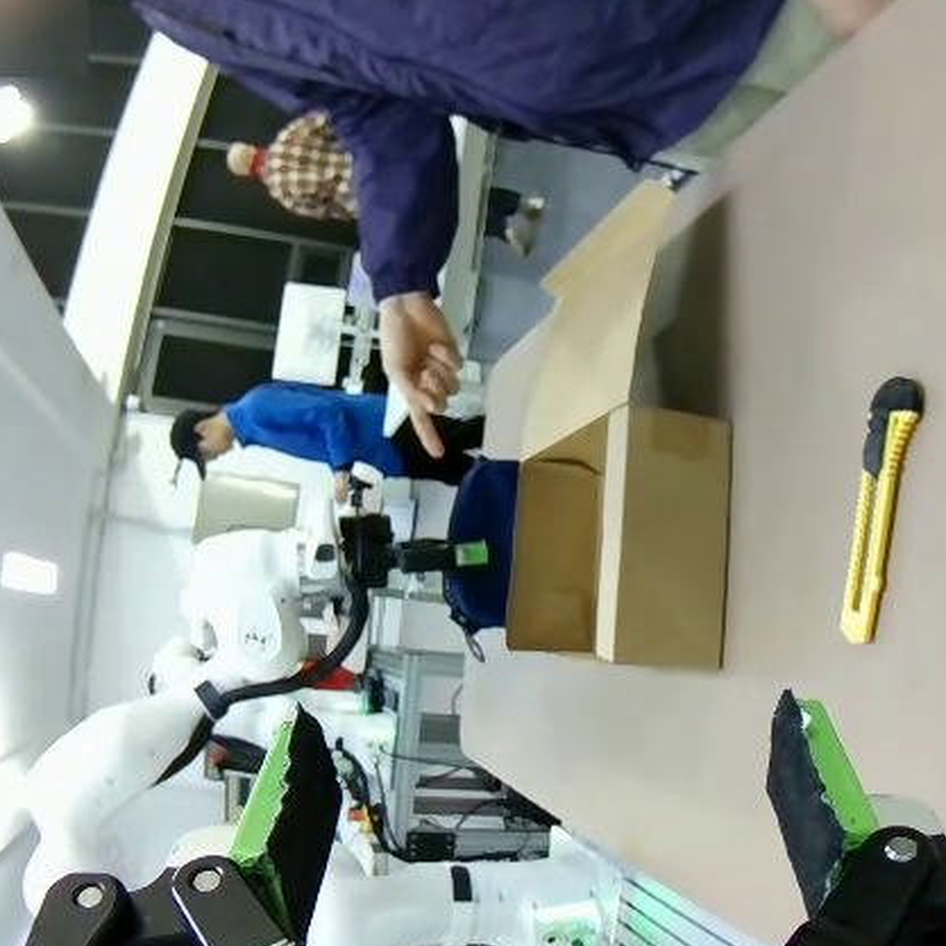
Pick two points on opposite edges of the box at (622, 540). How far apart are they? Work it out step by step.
Physical size ≈ 17.5 cm
Edges: (611, 660), (635, 407)
Size in the image = √((635 − 611)² + (660 − 407)²) = 254 px
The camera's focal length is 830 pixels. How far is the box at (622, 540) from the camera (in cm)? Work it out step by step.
Depth = focal length × physical size ÷ size in the image = 830 × 17.5 ÷ 254 = 57.2 cm
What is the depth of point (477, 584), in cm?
96.4
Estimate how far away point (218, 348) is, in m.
6.352
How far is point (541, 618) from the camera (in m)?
0.766
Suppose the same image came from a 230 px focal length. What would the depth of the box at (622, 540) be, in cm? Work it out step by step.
Depth = focal length × physical size ÷ size in the image = 230 × 17.5 ÷ 254 = 15.8 cm
